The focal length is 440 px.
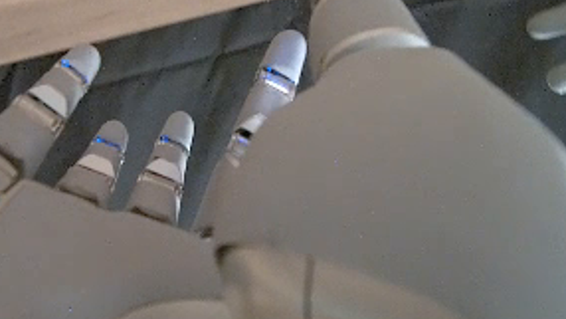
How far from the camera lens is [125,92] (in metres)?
0.512

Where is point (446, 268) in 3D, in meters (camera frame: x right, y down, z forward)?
(0.017, 0.011, 0.057)

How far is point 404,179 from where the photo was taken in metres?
0.061

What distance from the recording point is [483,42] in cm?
76.1

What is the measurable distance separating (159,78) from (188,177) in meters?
0.123

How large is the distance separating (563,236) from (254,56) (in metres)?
0.547

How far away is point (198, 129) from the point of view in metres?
0.556

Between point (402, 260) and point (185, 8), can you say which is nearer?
point (402, 260)

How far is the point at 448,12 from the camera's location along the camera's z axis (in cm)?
72.9

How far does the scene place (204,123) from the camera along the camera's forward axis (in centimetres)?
56.0

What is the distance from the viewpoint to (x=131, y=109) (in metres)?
0.516

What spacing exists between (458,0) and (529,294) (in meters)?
0.756

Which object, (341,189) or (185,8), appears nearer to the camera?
(341,189)

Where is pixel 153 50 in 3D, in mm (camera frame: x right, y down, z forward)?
(-163, -127, 524)

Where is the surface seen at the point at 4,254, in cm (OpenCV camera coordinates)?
(-4.0, 1.3, 5.7)

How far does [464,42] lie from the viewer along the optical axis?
0.743 metres

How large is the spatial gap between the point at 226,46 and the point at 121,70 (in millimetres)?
142

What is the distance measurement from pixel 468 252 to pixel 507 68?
802 mm

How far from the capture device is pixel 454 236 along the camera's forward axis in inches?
2.29
